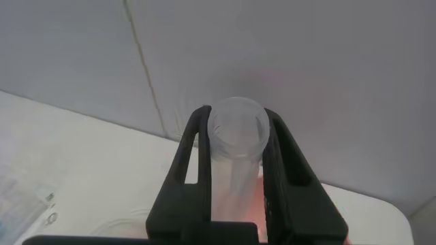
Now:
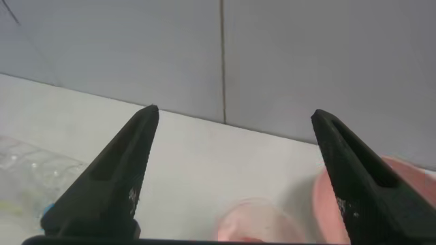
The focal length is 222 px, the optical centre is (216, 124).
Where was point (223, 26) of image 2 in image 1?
[141, 52]
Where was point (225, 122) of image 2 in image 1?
[167, 138]
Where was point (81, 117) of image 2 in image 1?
[36, 130]
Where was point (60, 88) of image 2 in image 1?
[25, 100]
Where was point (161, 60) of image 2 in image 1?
[100, 79]
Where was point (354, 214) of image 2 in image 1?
on the gripper
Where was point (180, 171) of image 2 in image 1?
[111, 186]
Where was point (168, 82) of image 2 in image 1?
[111, 99]
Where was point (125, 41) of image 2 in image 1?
[68, 61]
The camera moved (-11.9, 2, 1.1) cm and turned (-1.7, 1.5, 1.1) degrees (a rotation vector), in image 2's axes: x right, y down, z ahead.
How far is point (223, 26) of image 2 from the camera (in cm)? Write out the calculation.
Match in image 1: (141, 52)
Lens distortion: small
Without the rotation = (141, 52) rotated by (1.7, -1.5, -1.1) degrees = (132, 45)
Parallax in x = 132 - 223 = -91 px
Pixels from centre = 132 - 216 = -84 px
Depth = (focal length * move right - pixels from centre * move ahead) / parallax = (222 * (-11.9) - (-84) * 1.1) / (-91) = (-2641.8 - (-92.4)) / (-91) = -2549.4 / (-91) = 28.0 cm
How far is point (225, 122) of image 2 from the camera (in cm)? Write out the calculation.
Match in image 1: (167, 138)
Lens distortion: small
Without the rotation = (167, 138) rotated by (1.7, -1.5, -1.1) degrees = (161, 132)
Parallax in x = 161 - 225 = -64 px
Pixels from centre = 161 - 216 = -55 px
Depth = (focal length * move right - pixels from centre * move ahead) / parallax = (222 * (-11.9) - (-55) * 1.1) / (-64) = (-2641.8 - (-60.5)) / (-64) = -2581.3 / (-64) = 40.3 cm
